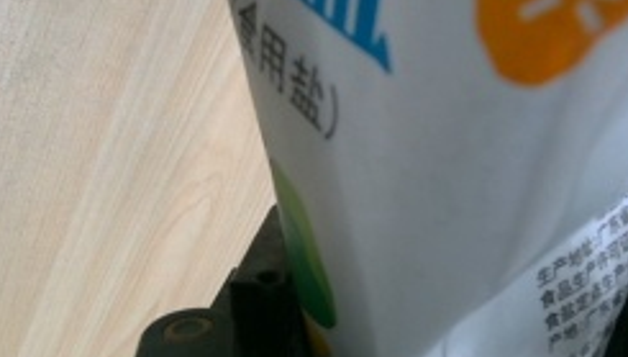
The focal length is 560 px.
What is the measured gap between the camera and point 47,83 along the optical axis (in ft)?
0.626

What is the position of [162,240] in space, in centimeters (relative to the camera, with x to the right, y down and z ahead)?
(-7.0, 2.9, 27.4)

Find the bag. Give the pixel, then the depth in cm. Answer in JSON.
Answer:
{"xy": [488, 124], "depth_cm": 5.1}

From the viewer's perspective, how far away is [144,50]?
0.208m

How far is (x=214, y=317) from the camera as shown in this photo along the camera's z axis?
0.245ft

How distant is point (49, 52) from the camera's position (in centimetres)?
18.5

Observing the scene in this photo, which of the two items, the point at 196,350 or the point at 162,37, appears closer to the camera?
the point at 196,350

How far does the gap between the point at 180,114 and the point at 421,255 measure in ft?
0.628

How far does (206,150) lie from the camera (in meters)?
0.260

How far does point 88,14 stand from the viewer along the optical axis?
0.186 metres

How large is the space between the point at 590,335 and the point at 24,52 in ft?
0.573

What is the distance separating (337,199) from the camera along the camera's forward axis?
0.063m

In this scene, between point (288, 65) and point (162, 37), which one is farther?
point (162, 37)

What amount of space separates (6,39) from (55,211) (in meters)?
0.072

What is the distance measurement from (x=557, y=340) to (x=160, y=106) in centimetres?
19.0

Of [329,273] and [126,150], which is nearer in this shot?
[329,273]

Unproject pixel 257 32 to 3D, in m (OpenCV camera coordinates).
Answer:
(-0.006, -0.016, 0.062)

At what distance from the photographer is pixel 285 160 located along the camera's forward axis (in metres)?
0.068
